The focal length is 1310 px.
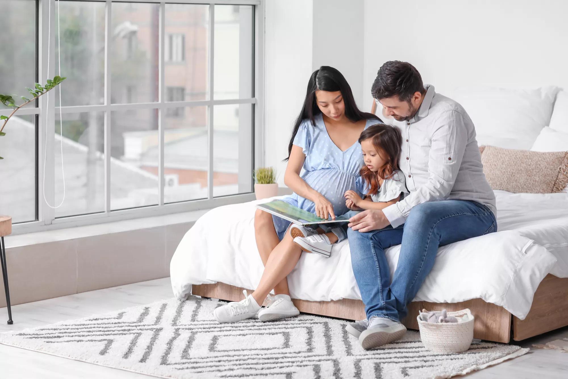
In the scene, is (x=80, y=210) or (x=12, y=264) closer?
(x=12, y=264)

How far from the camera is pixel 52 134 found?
6.80 metres

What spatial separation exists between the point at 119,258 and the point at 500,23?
280 cm

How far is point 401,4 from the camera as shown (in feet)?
28.9

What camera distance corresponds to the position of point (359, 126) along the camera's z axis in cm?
557

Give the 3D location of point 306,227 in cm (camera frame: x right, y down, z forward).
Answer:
(9, 15, 529)

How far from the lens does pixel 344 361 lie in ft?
14.5

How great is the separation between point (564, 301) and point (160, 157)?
11.1ft

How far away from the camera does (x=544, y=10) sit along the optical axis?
765 centimetres

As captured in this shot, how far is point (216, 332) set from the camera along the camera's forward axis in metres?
5.13

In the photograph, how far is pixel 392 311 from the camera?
4800 mm

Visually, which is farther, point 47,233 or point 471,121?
point 47,233

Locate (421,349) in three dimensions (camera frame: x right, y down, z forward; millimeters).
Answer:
(490, 571, 4656)

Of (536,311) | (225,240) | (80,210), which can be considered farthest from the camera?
(80,210)

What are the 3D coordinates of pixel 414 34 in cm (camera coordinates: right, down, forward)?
(87, -103, 872)

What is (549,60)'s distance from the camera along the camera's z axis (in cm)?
764

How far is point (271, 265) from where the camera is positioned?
5.40 m

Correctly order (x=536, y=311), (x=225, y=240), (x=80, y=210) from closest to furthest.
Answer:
(x=536, y=311) → (x=225, y=240) → (x=80, y=210)

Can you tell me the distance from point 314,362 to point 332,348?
301 mm

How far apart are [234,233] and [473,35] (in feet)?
9.85

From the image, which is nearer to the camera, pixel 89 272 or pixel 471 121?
pixel 471 121

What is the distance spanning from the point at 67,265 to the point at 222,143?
2.28 metres

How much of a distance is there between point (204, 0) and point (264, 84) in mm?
1046
